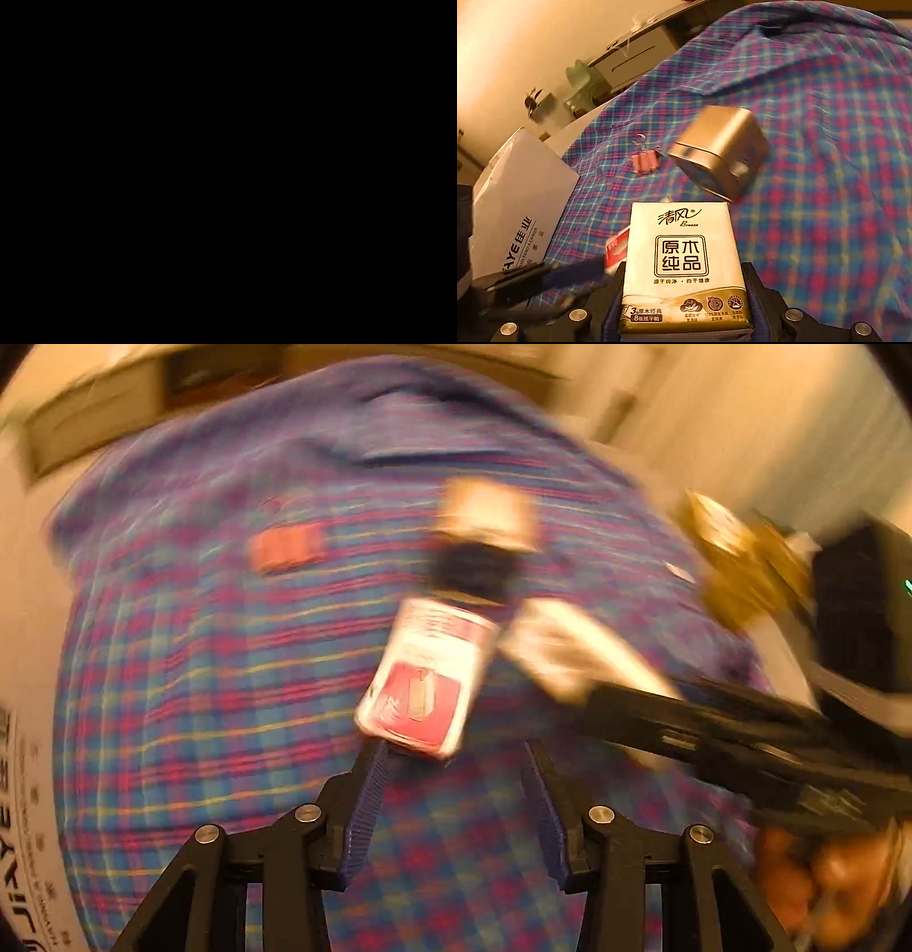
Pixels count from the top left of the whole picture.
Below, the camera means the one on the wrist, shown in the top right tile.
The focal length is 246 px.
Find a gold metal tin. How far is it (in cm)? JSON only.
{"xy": [722, 151], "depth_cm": 14.5}
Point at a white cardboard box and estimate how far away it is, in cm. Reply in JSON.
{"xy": [523, 205], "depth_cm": 26.1}
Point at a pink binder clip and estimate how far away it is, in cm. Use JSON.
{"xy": [646, 161], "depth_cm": 25.3}
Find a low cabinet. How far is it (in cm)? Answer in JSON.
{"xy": [638, 53], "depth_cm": 130.7}
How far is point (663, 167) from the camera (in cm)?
24.5
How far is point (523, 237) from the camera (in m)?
0.257
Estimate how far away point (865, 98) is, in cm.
15.7
